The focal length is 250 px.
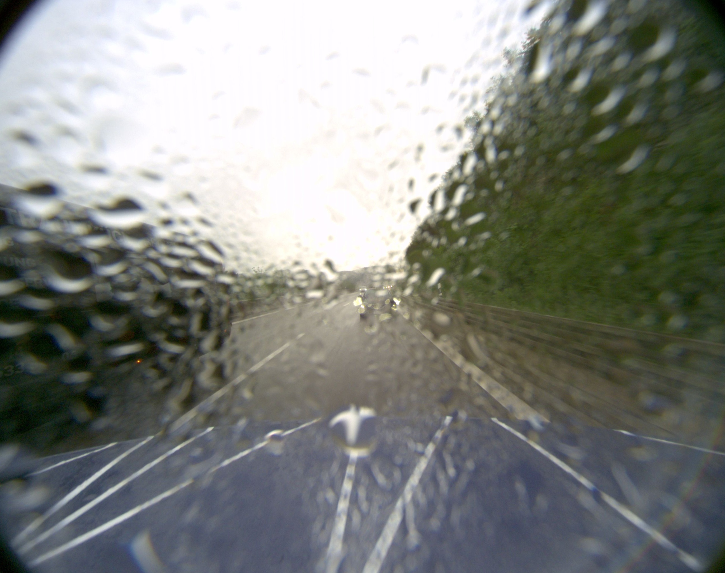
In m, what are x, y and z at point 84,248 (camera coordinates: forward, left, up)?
(2.92, 3.21, 0.46)

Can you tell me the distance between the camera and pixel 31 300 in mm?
2388

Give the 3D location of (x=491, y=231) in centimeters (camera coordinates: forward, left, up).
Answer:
(1426, -716, 323)

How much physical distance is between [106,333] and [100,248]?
1030 mm

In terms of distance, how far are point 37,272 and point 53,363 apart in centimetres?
90

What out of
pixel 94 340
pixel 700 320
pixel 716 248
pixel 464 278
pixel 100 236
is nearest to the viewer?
pixel 94 340

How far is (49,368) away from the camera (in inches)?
96.0

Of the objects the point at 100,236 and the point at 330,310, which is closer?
the point at 100,236

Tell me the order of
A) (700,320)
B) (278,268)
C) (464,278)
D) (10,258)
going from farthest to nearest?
(278,268) → (464,278) → (700,320) → (10,258)

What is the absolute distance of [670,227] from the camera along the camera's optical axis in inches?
171

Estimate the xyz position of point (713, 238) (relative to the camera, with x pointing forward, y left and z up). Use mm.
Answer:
(3844, -5277, 770)

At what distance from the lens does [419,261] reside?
47.2m

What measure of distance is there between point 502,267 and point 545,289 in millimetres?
1731

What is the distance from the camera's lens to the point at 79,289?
280 centimetres

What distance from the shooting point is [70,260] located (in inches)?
109

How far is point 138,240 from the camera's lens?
360 cm

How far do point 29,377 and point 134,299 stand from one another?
1319 millimetres

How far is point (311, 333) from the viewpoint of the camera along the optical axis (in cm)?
932

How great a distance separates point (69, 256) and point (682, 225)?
931cm

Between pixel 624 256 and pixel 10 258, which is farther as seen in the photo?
pixel 624 256

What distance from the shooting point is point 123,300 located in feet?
10.7

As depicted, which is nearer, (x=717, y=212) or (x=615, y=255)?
(x=717, y=212)

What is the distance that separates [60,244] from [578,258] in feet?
32.2
